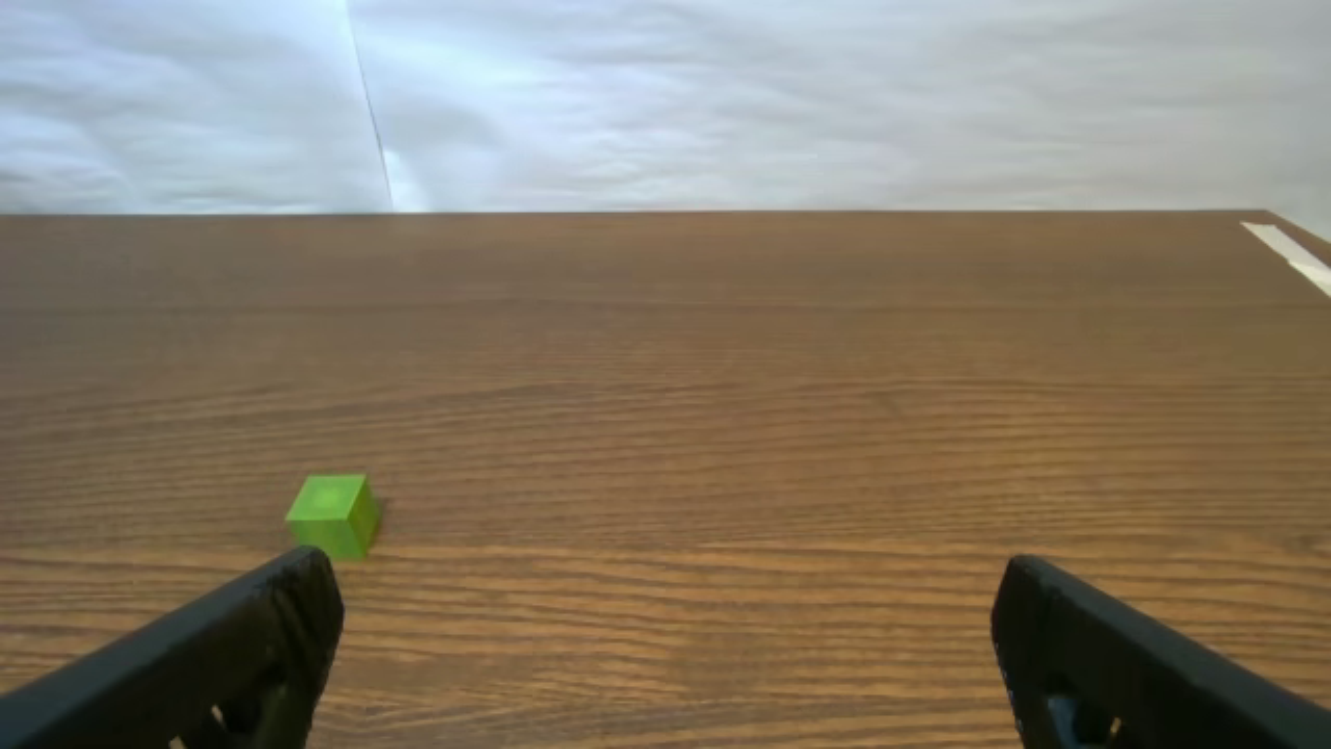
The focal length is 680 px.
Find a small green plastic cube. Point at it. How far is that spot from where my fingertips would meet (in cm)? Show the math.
Where the fingertips would meet: pixel (664, 591), depth ≈ 9.9 cm
Small green plastic cube: pixel (335, 508), depth ≈ 29.0 cm
Ahead = object depth − fingertip depth = 29.0 − 9.9 = 19.1 cm
Right of the fingertips ≈ -14.0 cm
Down from the fingertips ≈ 2.4 cm
Distance = √(ahead² + right² + down²) = √(19.1² + (-14.0)² + 2.4²) = 23.8 cm
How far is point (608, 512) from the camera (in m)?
0.322
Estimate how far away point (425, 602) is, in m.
0.281
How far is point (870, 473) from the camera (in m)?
0.342
